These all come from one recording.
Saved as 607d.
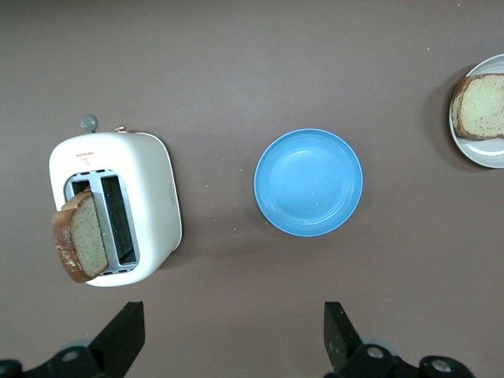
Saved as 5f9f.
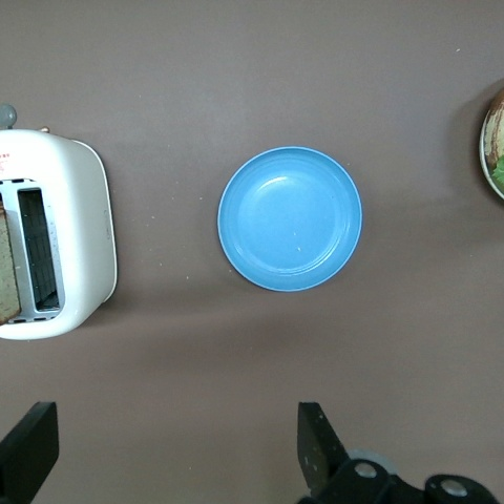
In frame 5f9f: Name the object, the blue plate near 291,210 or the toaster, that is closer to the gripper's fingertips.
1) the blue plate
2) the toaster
2)
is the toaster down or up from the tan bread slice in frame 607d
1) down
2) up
2)
